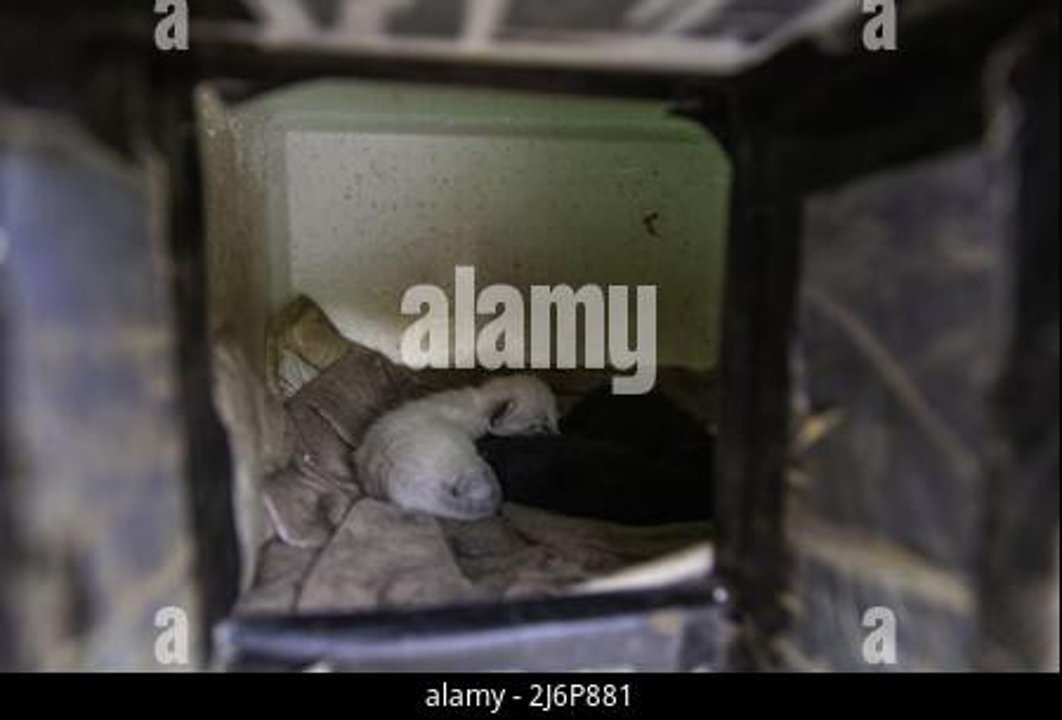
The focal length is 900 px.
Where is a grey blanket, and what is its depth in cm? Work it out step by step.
Position in the image: (388, 537)
Endpoints: (227, 419), (685, 546)
Apparent size = sqrt((685 - 227)^2 + (546 - 419)^2) = 475 px
True size ≈ 34.0 cm
Distance = focal length * true size / apparent size = 900 * 34.0 / 475 = 64.4 cm
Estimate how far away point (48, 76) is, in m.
0.410
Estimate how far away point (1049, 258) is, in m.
0.415
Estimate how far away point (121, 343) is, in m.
0.436
